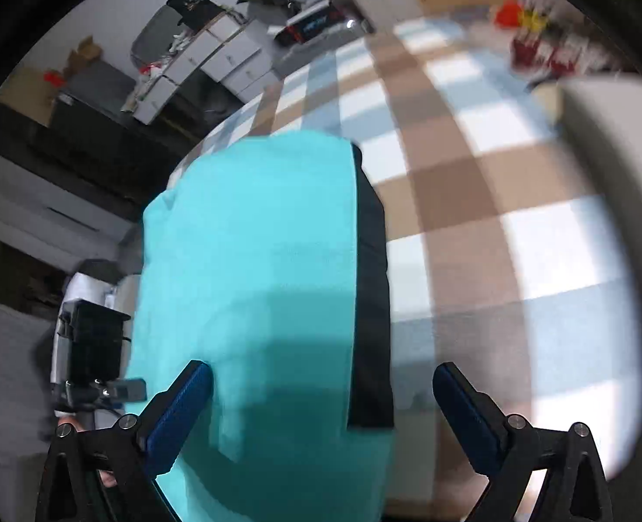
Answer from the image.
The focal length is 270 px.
the spot at (132, 127) depth (from camera): 128.7 cm.
the spot at (446, 328) distance from viewpoint: 15.5 cm.
measured distance the spot at (388, 120) to the spot at (466, 298): 20.8 cm.
the spot at (466, 298) depth from viewpoint: 15.5 cm.
distance to the spot at (388, 120) minus distance to the spot at (399, 371): 9.9 cm.
